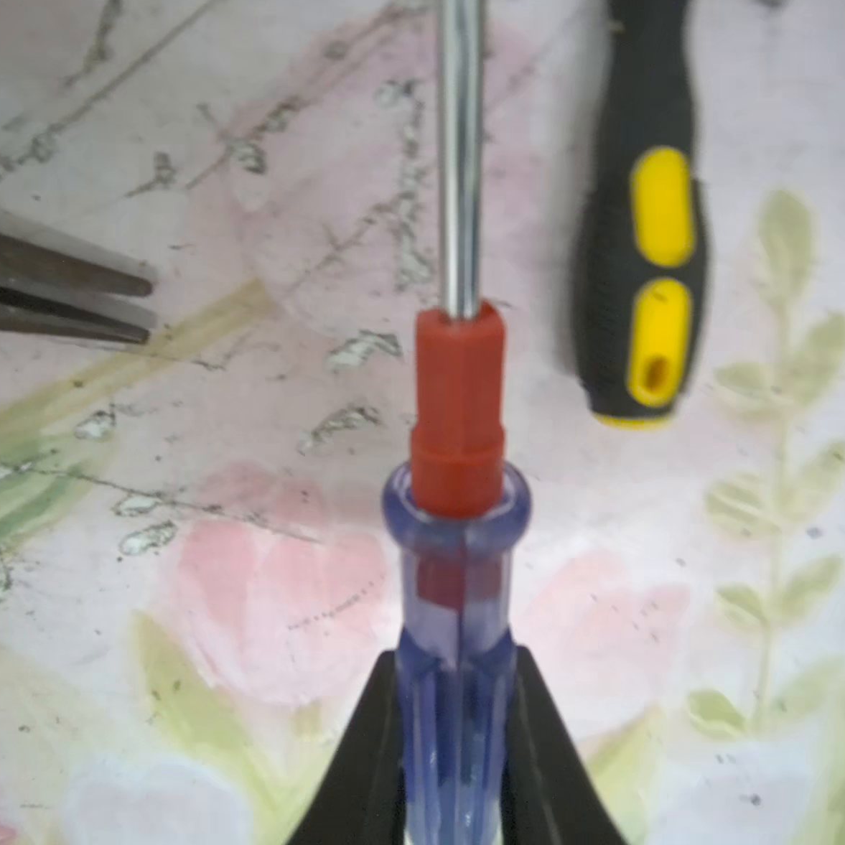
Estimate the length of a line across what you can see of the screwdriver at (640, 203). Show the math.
Real span ≈ 2.1 cm
Edge pixels: (587, 199), (701, 209)
Span in pixels = sqrt((701 - 587)^2 + (209 - 199)^2) = 114 px
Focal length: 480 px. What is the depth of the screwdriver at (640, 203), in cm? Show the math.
Distance = focal length * real span / span in pixels = 480 * 2.1 / 114 = 8.8 cm
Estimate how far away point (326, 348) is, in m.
0.11
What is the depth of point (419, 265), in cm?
11.0
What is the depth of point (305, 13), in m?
0.10
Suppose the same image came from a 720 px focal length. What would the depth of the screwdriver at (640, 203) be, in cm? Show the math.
Distance = focal length * real span / span in pixels = 720 * 2.1 / 114 = 13.3 cm
